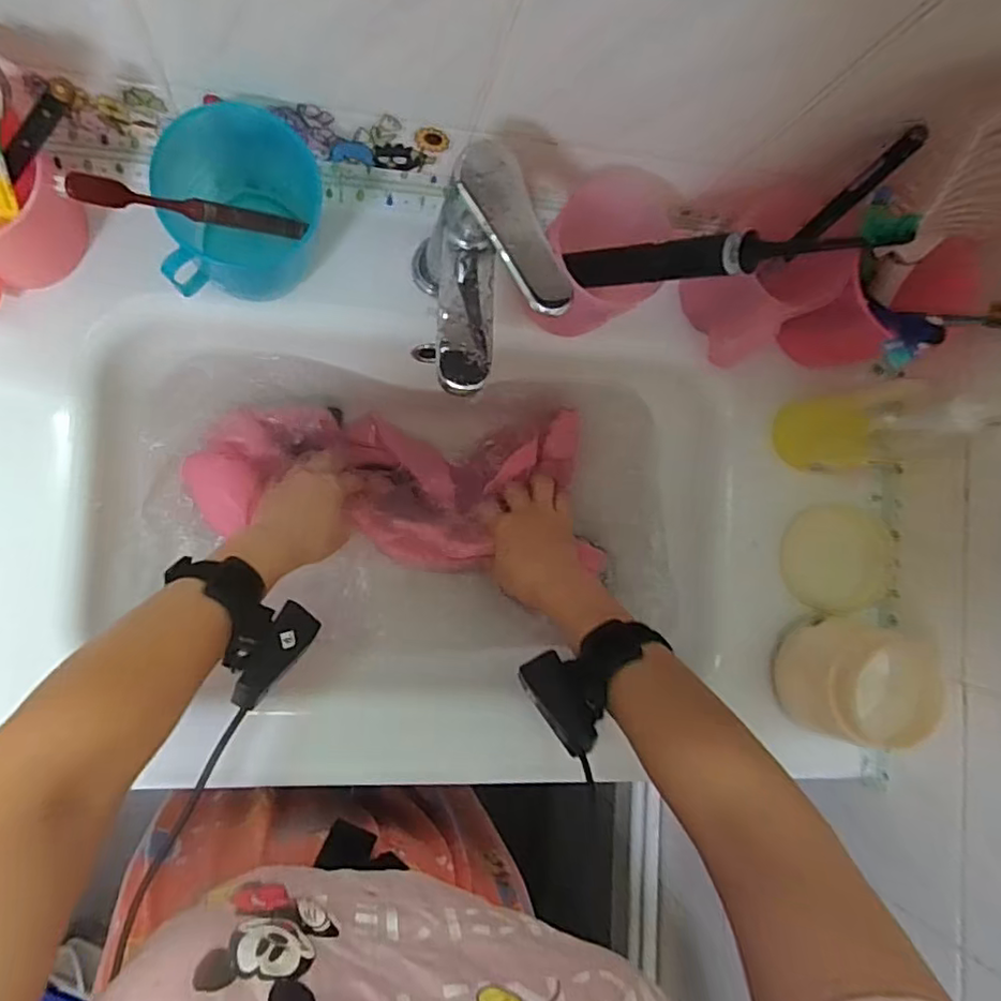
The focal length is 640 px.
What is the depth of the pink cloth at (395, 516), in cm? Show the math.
Edges: (181, 477), (570, 482)
Actual span ≈ 34.5 cm
Span in pixels = √((570 - 181)² + (482 - 477)²) = 389 px
Distance = focal length × actual span / span in pixels = 640 × 34.5 / 389 = 56.8 cm
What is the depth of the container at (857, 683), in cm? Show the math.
Edges: (771, 683), (945, 684)
Actual span ≈ 13.9 cm
Span in pixels = √((945 - 771)² + (684 - 683)²) = 174 px
Distance = focal length × actual span / span in pixels = 640 × 13.9 / 174 = 51.1 cm
